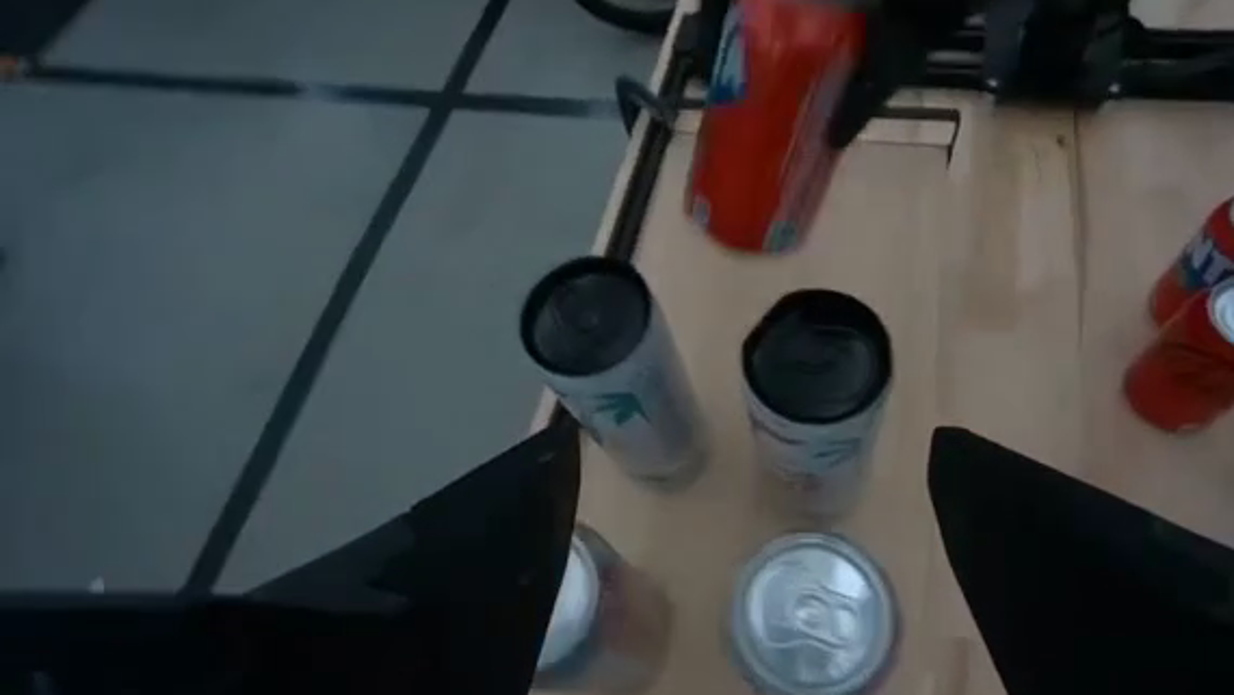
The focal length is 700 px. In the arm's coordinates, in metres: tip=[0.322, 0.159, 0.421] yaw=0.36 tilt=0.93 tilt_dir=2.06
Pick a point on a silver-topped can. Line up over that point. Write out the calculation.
Silver-topped can: pixel (812, 615)
Spot straight below the gripper: (808, 638)
Offset right in the picture ≈ 0.002 m
Offset up in the picture ≈ 0.008 m
Picture right, in the arm's axes = (cos(yaw), sin(yaw)) = (cos(0.36), sin(0.36)) = (0.936, 0.352)
Picture up, in the arm's axes = (-sin(yaw), cos(yaw)) = (-0.352, 0.936)
Move = offset right × picture right + offset up × picture up = 0.002 × (0.936, 0.352) + 0.008 × (-0.352, 0.936) = (-0.001, 0.008) m
New position = tip + move = (0.322, 0.159) + (-0.001, 0.008) = (0.321, 0.167) m
Distance to move = √((-0.001)² + 0.008²) = 0.008 m
Already lined up (within 0.02 m)? 0.008 < 0.02, so yes
